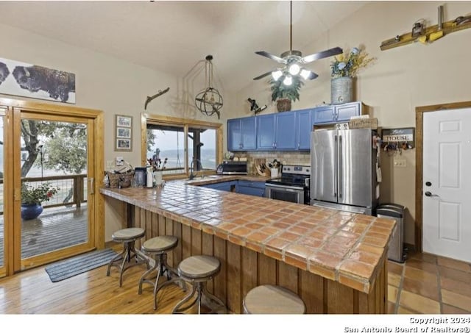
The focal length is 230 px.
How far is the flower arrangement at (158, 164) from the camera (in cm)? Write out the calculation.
Opposite edges: (146, 164), (167, 163)
Actual size ~ 34.8 cm
Apparent size = sqrt((167 - 146)**2 + (164 - 163)**2) = 21 px
Depth = focal length * actual size / apparent size = 230 * 34.8 / 21 = 381.1 cm
